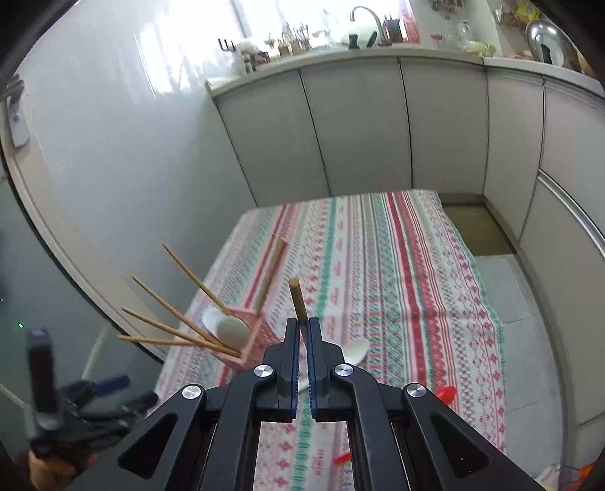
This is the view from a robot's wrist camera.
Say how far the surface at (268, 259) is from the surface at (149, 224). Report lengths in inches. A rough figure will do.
15 inches

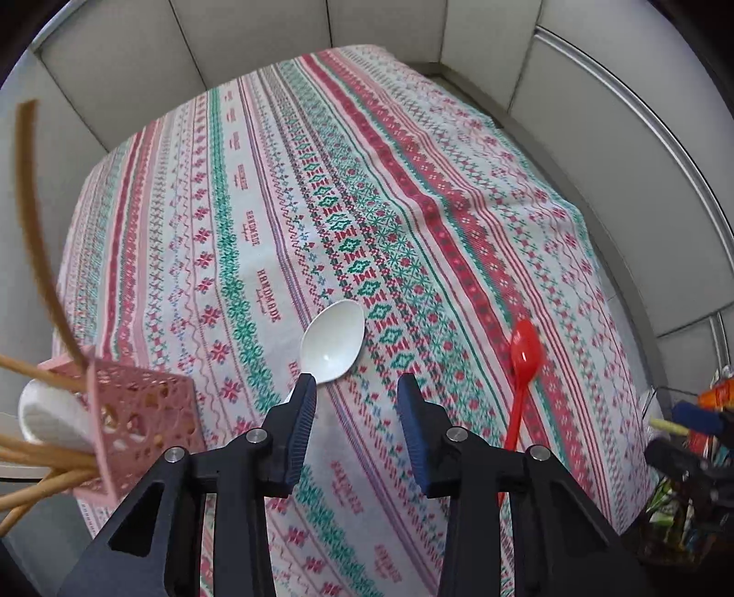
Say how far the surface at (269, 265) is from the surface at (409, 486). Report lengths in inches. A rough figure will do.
7 inches

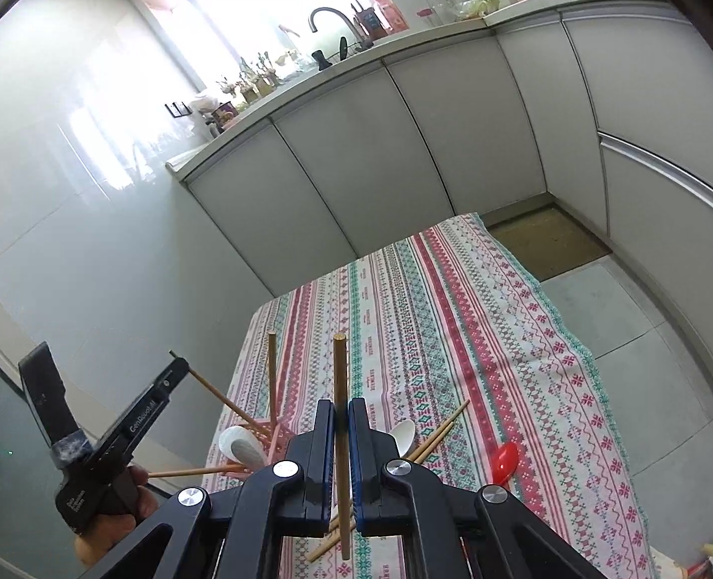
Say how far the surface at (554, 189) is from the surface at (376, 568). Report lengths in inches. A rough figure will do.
48 inches

